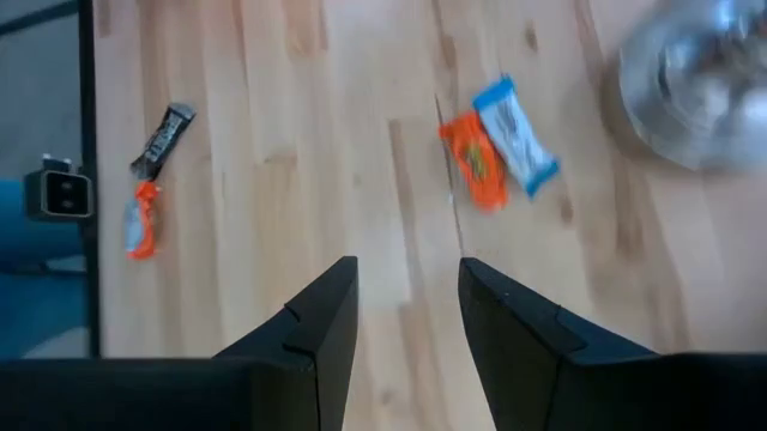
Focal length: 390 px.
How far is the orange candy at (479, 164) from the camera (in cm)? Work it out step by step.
Real size ≈ 7.8 cm
Endpoints: (456, 119), (501, 207)
Size in the image = √((501 - 456)² + (207 - 119)²) = 99 px
Distance = focal length × real size / size in the image = 390 × 7.8 / 99 = 30.7 cm
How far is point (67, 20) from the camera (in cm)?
161.4
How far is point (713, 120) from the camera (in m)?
0.24
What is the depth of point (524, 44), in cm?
31.5
